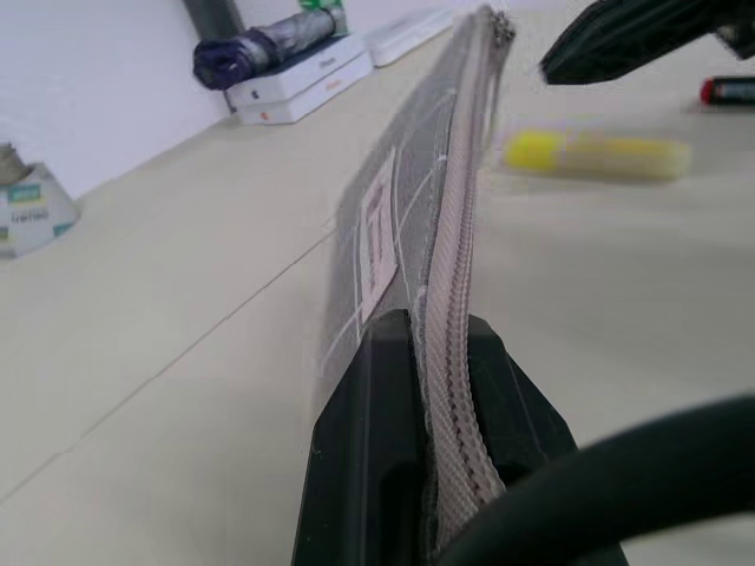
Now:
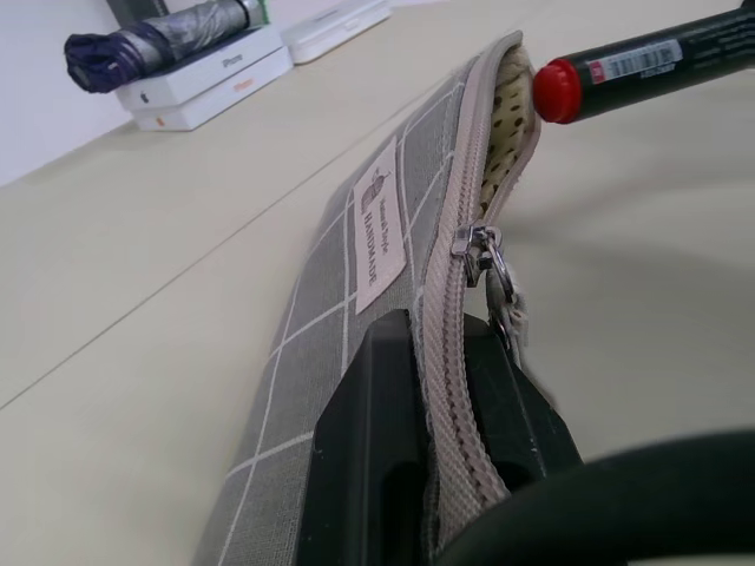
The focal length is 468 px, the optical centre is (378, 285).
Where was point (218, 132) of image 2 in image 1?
[319, 124]
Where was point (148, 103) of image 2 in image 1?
[257, 99]
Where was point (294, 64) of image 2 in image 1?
[374, 66]
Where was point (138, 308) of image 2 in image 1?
[310, 253]
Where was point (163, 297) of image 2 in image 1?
[330, 244]
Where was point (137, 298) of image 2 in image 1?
[306, 247]
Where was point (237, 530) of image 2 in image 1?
hidden
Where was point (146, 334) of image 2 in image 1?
[328, 269]
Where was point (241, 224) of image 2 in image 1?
hidden
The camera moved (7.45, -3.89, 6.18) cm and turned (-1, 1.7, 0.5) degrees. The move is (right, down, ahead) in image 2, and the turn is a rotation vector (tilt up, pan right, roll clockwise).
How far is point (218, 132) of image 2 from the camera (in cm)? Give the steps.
Match in image 1: (319, 124)
Lens distortion: small
Without the rotation = (319, 124) rotated by (1, -1.7, -0.5) degrees = (303, 115)
Shift in x = 303 - 218 = 85 px
Pixels from centre = 303 - 378 = -75 px
Depth = (focal length * move right - pixels from centre * move ahead) / shift = (468 * 7.45 - (-75) * 6.18) / 85 = (3486.6 - (-463.5)) / 85 = 3950.1 / 85 = 46.5 cm
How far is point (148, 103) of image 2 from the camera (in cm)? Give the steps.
Match in image 1: (257, 99)
Lens distortion: small
Without the rotation = (257, 99) rotated by (1, -1.7, -0.5) degrees = (239, 89)
Shift in x = 239 - 148 = 91 px
Pixels from centre = 239 - 378 = -139 px
Depth = (focal length * move right - pixels from centre * move ahead) / shift = (468 * 7.45 - (-139) * 6.18) / 91 = (3486.6 - (-859.02)) / 91 = 4345.62 / 91 = 47.8 cm
